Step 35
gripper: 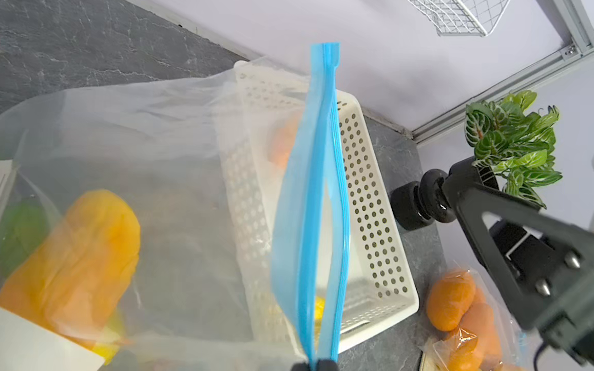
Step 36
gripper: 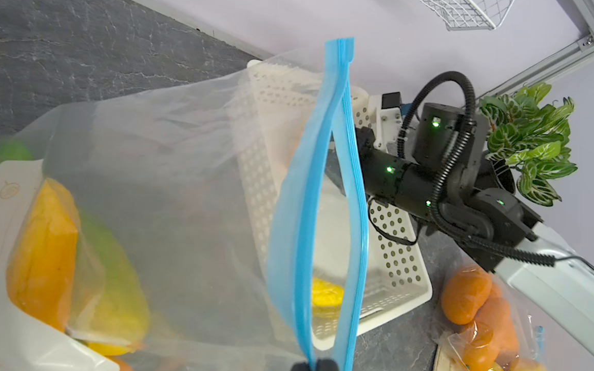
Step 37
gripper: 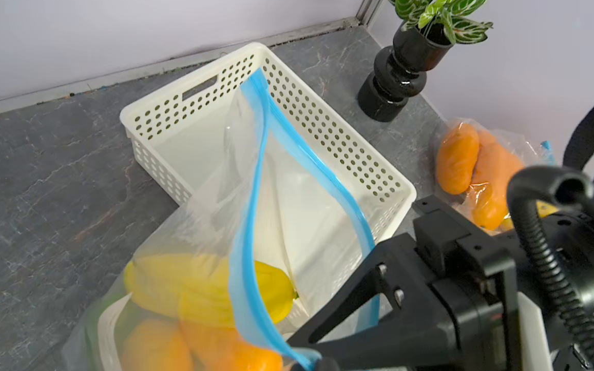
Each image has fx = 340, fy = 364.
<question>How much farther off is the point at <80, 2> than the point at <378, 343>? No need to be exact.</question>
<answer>32 cm</answer>
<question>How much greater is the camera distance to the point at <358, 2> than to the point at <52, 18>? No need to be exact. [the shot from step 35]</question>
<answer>17 cm</answer>
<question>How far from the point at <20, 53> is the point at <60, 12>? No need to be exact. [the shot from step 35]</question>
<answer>7 cm</answer>
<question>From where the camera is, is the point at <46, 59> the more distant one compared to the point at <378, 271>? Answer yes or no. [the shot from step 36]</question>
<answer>no</answer>
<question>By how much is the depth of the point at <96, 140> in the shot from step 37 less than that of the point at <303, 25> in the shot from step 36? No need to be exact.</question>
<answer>11 cm</answer>
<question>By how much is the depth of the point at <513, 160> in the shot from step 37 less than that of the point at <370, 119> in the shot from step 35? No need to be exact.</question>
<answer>16 cm</answer>
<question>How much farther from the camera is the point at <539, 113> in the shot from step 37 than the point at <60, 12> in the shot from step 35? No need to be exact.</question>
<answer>27 cm</answer>
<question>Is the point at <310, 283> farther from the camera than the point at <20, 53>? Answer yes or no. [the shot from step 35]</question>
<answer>no</answer>
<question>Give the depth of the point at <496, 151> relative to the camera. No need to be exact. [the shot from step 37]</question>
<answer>62 cm</answer>
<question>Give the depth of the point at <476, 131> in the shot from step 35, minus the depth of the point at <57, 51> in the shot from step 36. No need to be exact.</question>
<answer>21 cm</answer>
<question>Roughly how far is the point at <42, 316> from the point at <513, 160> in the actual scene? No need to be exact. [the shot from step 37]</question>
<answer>73 cm</answer>
